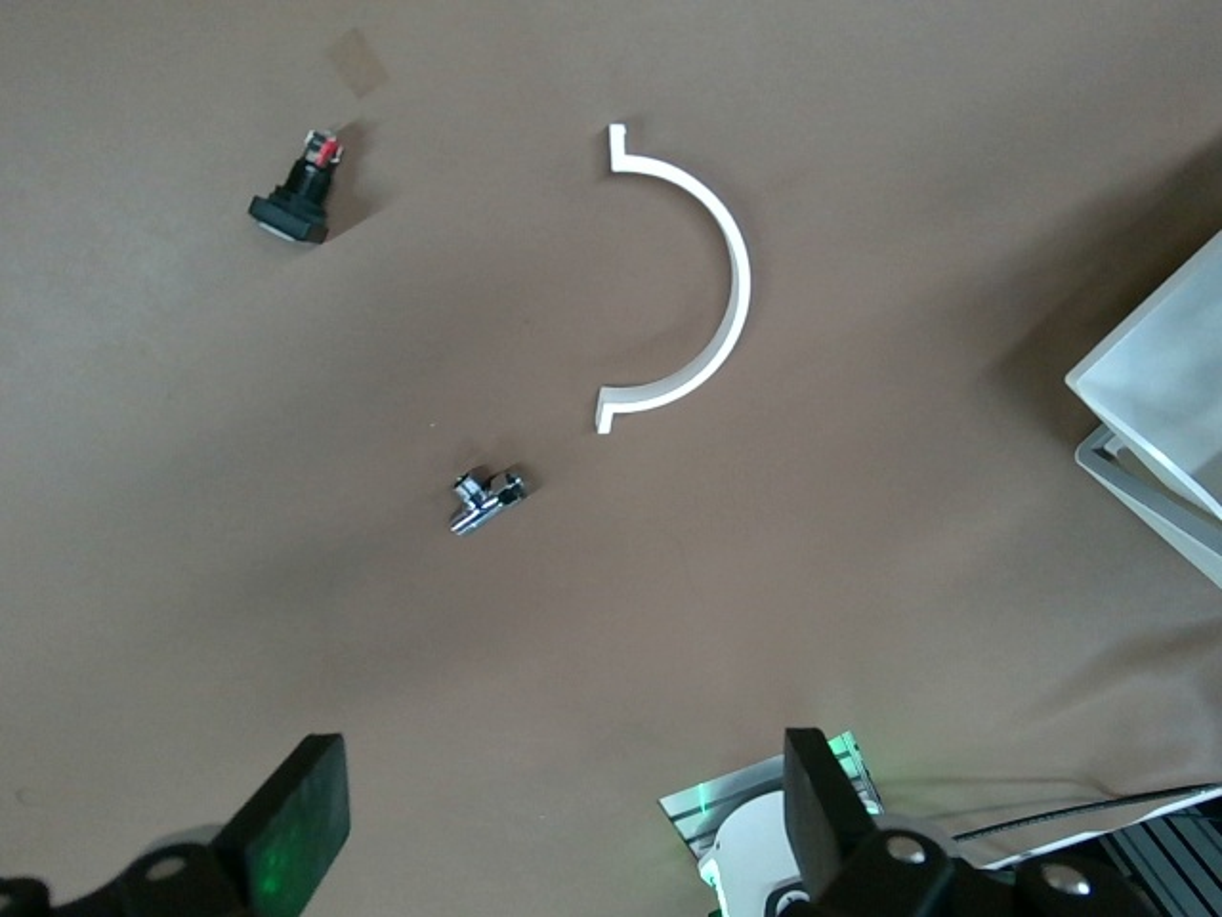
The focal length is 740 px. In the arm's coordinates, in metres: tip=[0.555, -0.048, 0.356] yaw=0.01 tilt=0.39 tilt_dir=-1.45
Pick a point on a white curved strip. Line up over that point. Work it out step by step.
White curved strip: pixel (631, 400)
Spot straight below the gripper: (575, 310)
Error right in the image ≈ 0.036 m
Error up in the image ≈ -0.057 m
Image right, in the arm's axes = (cos(yaw), sin(yaw)) = (cos(0.01), sin(0.01)) = (1.000, 0.010)
Image up, in the arm's axes = (-sin(yaw), cos(yaw)) = (-0.010, 1.000)
Move = error right * image right + error up * image up = 0.036 * (1.000, 0.010) + (-0.057) * (-0.010, 1.000) = (0.037, -0.057) m
New position = tip + move = (0.555, -0.048) + (0.037, -0.057) = (0.592, -0.105) m
Distance to move = sqrt(0.037^2 + (-0.057)^2) = 0.068 m
Lined up before moving (within 0.02 m)? 0.068 >= 0.02, so no
